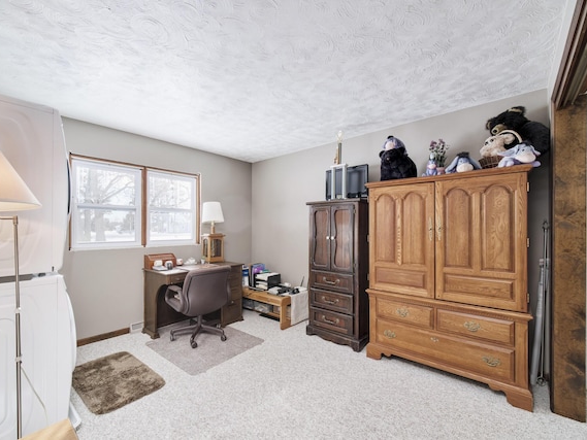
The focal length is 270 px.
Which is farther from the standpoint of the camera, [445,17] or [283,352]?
[283,352]

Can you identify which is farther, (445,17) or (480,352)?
(480,352)

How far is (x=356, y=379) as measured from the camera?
7.80 feet

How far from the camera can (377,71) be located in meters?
2.12

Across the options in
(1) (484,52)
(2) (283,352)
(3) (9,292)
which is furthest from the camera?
(2) (283,352)

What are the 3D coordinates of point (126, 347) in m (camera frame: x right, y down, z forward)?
(-1.84, 1.41, 2.88)

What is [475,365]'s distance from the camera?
2.25m

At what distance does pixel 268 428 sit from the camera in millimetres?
1789

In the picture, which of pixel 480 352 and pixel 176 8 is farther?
pixel 480 352

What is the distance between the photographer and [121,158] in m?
3.26

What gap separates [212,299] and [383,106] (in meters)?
2.76

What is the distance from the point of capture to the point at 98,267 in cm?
305

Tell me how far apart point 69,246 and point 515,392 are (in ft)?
14.2

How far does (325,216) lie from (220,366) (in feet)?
6.32

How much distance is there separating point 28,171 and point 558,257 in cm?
348

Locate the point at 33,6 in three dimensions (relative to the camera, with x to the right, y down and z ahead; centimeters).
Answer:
(-138, -113, 137)

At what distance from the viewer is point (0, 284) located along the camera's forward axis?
1401 mm

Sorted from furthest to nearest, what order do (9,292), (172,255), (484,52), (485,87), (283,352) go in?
(172,255) → (283,352) → (485,87) → (484,52) → (9,292)

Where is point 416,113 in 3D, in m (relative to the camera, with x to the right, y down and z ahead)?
(1.30, -1.13, 2.94)

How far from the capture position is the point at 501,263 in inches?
86.5

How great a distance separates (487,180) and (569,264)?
30.3 inches

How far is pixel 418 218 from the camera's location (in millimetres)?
2576

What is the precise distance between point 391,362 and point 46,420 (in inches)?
106
